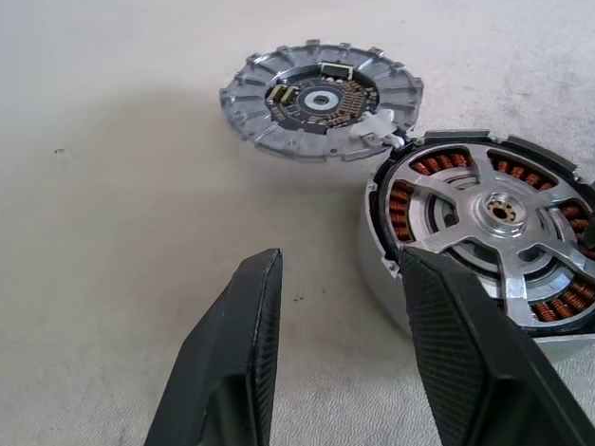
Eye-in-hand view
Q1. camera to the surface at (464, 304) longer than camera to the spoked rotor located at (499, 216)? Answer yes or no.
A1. No.

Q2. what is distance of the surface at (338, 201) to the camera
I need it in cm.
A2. Roughly 16 centimetres.

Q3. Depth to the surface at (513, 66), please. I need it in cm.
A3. Roughly 23 centimetres.

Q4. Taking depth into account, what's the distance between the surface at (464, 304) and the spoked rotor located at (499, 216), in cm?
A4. Roughly 7 centimetres.

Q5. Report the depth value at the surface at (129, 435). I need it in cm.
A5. Roughly 11 centimetres.

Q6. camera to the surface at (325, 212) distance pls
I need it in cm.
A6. Roughly 16 centimetres.

